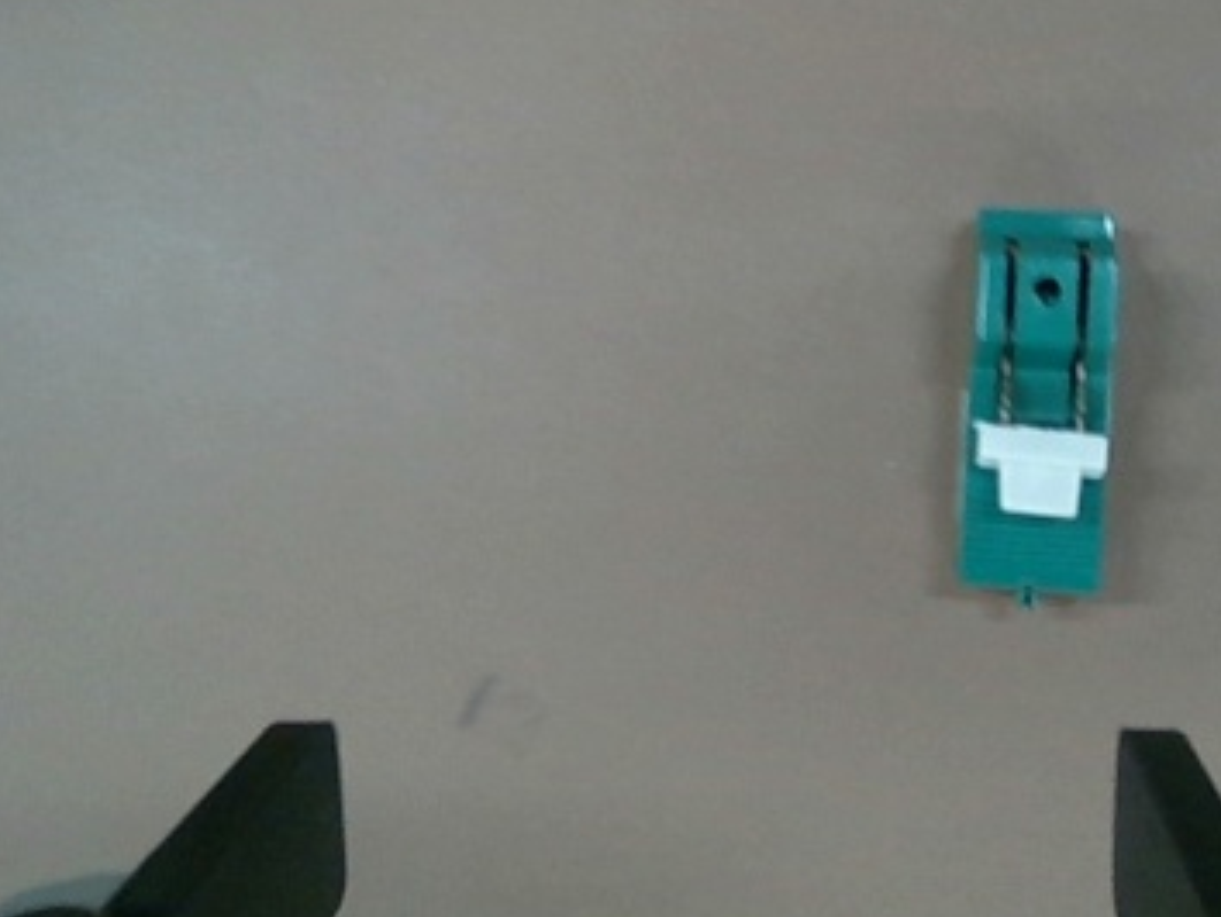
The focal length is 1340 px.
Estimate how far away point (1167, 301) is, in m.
0.44
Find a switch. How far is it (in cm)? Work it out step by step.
Position in the image: (1043, 401)
Edges: (1027, 605), (1049, 212)
Apparent span = sqrt((1049 - 1027)**2 + (605 - 212)**2) = 394 px
Real span ~ 12.1 cm
Distance = focal length * real span / apparent span = 1340 * 12.1 / 394 = 41.2 cm
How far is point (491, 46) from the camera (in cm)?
47.5
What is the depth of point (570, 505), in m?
0.45
